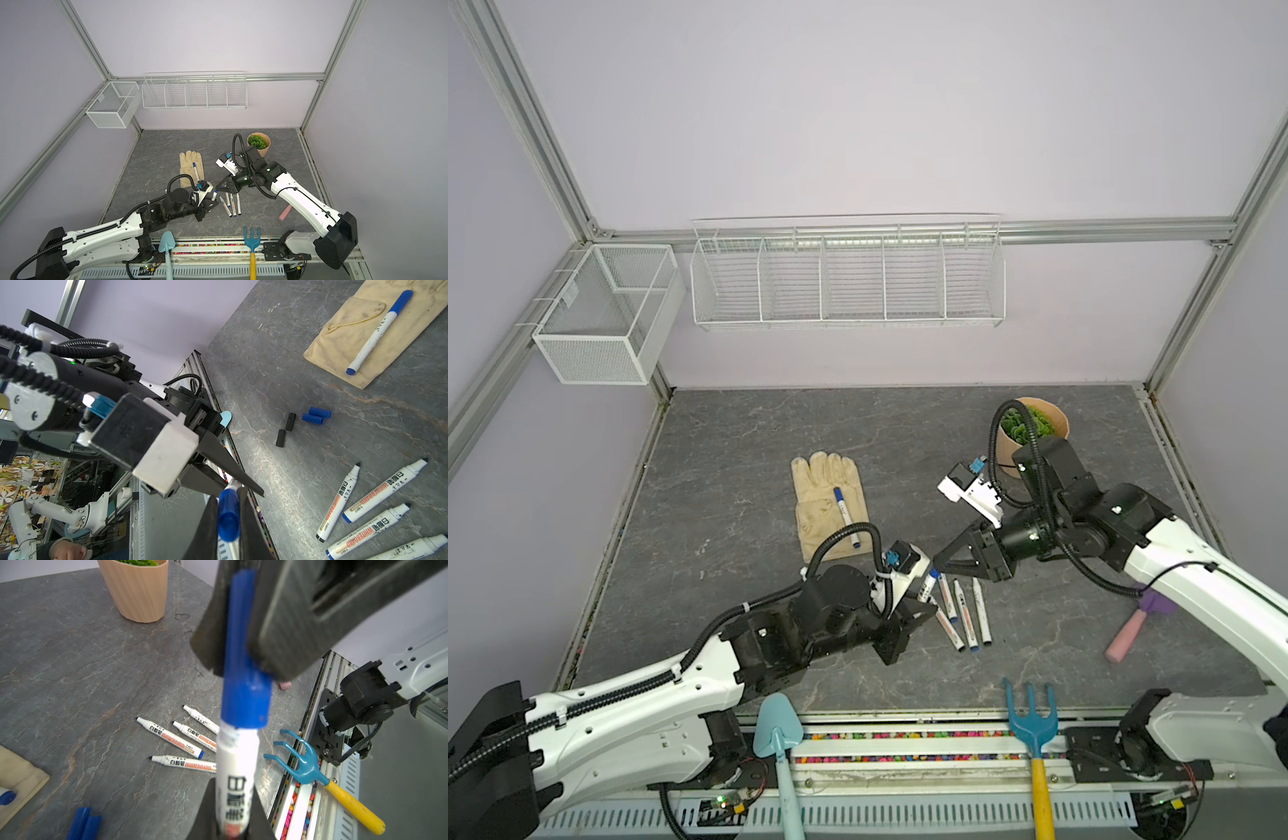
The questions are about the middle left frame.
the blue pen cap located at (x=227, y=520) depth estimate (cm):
7.6
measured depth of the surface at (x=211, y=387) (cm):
56.1
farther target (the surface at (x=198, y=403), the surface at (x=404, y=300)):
surface at (x=404, y=300)
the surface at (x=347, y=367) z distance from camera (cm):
28.2
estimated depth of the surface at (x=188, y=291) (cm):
52.8
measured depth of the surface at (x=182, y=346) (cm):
65.6
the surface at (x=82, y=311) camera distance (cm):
47.9
